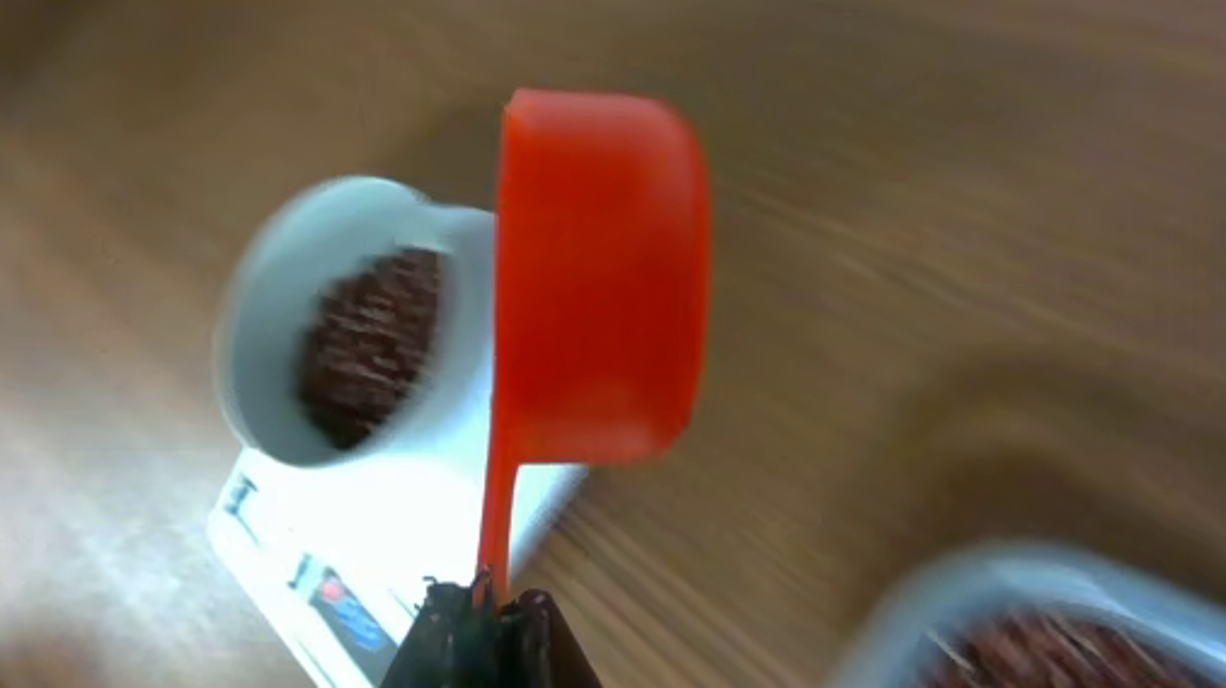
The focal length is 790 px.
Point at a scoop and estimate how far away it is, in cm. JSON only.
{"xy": [604, 187], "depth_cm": 11.1}
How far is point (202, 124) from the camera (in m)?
0.544
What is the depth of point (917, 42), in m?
0.307
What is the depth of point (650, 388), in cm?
11.3
